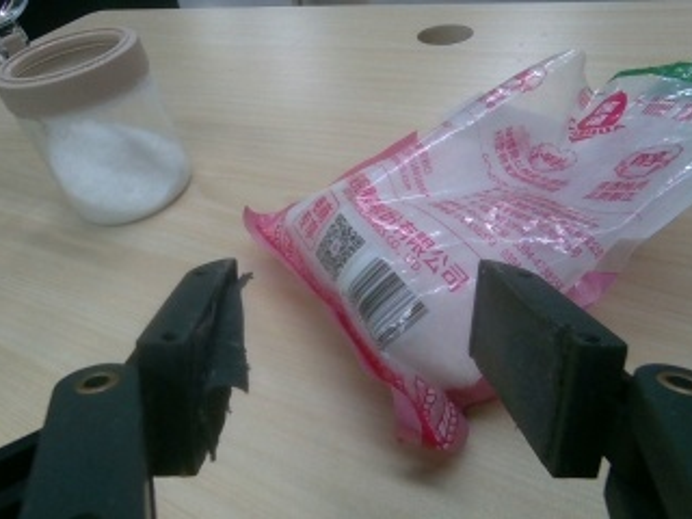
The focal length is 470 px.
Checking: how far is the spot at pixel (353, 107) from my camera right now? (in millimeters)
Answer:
354
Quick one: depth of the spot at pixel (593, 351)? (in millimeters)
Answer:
70
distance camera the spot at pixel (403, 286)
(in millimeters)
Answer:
160
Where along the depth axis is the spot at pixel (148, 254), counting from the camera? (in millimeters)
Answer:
261
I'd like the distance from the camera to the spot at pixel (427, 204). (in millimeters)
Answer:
182
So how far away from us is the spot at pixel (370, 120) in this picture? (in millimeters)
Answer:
337
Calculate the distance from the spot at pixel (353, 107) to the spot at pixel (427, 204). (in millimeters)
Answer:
198
